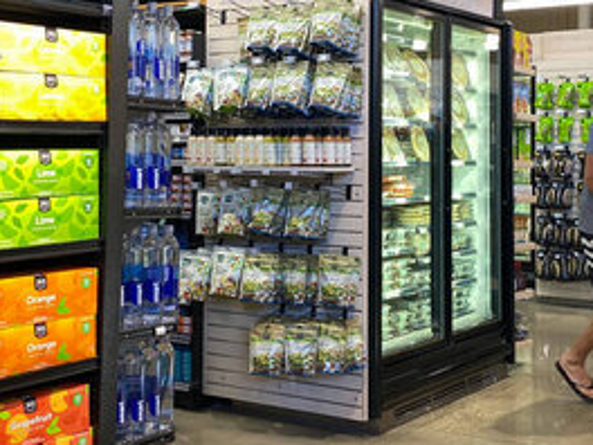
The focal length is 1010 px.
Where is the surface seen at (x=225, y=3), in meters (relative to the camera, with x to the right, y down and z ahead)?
(-0.41, -1.26, 5.78)

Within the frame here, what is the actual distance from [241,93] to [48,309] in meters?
2.49

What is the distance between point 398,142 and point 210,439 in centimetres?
192

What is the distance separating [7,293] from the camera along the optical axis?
120 inches

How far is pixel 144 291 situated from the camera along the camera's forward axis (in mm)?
3506

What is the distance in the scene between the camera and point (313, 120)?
17.8 ft

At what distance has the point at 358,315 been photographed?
5300mm

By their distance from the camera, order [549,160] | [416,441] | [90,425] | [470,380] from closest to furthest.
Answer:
[90,425] < [416,441] < [470,380] < [549,160]

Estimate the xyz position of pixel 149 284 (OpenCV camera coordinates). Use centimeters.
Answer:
(-50, 21, 351)

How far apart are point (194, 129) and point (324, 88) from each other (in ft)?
3.51

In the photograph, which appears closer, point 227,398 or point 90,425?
point 90,425

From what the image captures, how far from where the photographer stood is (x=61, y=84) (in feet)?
10.3

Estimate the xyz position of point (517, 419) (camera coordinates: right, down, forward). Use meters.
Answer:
(1.23, 1.09, 5.66)

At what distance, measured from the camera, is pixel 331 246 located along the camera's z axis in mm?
5377

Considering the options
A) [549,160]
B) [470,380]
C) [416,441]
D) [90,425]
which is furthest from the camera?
[549,160]

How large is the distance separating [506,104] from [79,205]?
4.08m

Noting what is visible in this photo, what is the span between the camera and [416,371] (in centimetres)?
568

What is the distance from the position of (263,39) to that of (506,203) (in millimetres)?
2211

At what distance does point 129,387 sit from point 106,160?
0.80 metres

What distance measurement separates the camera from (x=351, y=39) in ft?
16.9

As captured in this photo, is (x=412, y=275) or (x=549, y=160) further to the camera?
(x=549, y=160)

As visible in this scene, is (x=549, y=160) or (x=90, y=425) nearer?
(x=90, y=425)

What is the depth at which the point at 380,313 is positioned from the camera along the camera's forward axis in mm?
5325
